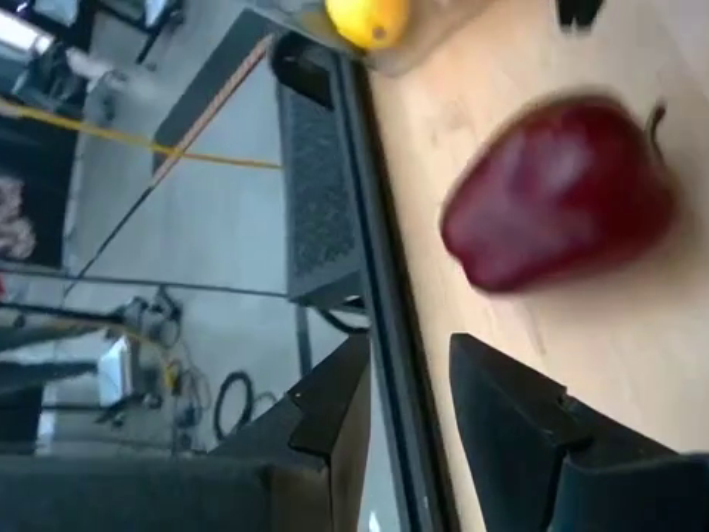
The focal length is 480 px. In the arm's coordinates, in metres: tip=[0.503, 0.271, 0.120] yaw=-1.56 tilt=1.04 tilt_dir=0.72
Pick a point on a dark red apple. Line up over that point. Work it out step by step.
Dark red apple: pixel (560, 204)
Spot straight below the gripper: (628, 393)
Gap right in the image ≈ 0.012 m (measured parallel to the ground, though from here the point appears left of the landing spot)
Gap up in the image ≈ 0.054 m
Image right, in the arm's axes = (cos(yaw), sin(yaw)) = (cos(-1.56), sin(-1.56)) = (0.011, -1.000)
Image up, in the arm's axes = (-sin(yaw), cos(yaw)) = (1.000, 0.011)
Move = gap right * image right + gap up * image up = 0.012 * (0.011, -1.000) + 0.054 * (1.000, 0.011) = (0.054, -0.011) m
Goal = tip + move = (0.503, 0.271) + (0.054, -0.011) = (0.557, 0.260) m
Distance to move = sqrt(0.054^2 + (-0.011)^2) = 0.055 m
Lined up before the move (within 0.02 m)? 0.055 >= 0.02, so no
